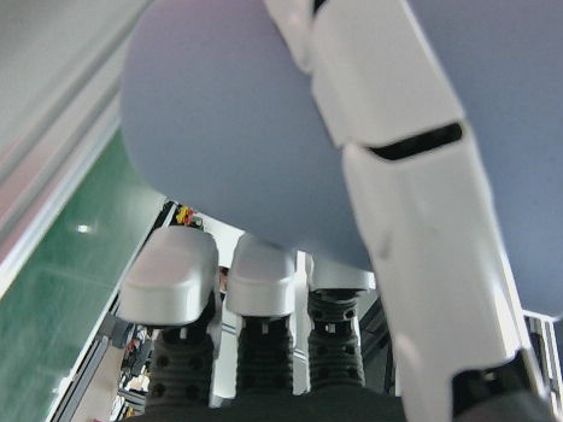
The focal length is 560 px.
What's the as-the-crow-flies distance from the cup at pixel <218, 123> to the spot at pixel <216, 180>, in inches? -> 0.5
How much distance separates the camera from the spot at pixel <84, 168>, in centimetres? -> 32.1
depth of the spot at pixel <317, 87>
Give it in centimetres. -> 8.8
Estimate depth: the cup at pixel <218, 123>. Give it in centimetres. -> 11.8
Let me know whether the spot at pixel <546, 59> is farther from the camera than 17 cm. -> no
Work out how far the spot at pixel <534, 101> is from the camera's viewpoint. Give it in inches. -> 3.6
